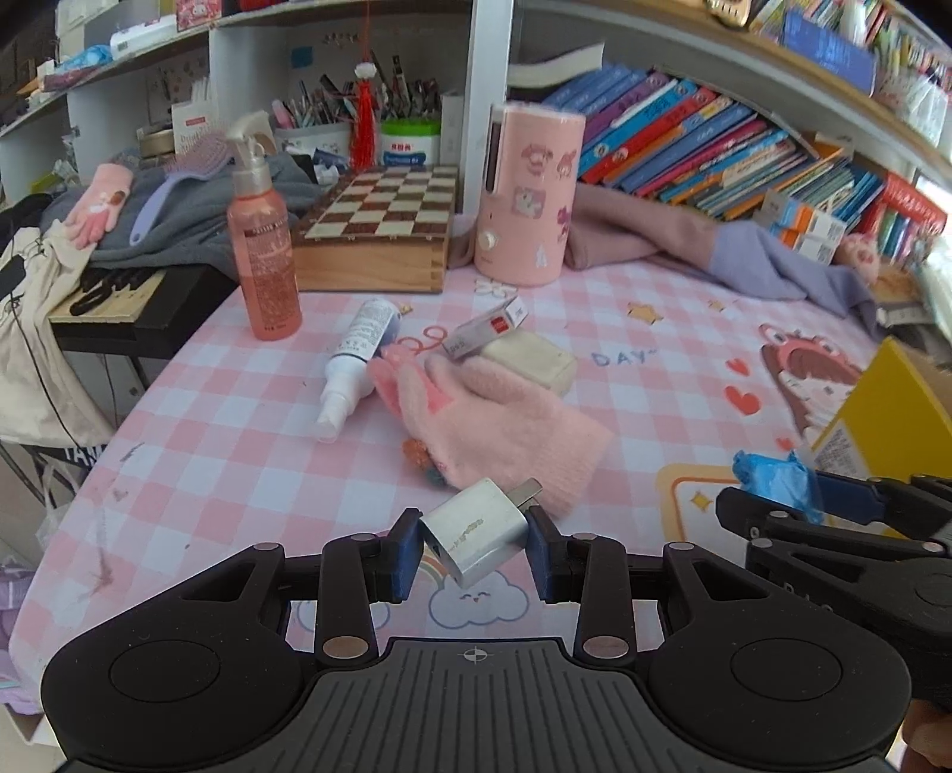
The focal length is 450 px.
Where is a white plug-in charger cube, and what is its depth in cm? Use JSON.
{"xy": [476, 540], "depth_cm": 13.1}
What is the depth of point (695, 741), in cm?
3.9
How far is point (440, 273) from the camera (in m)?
0.360
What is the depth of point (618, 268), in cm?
45.3
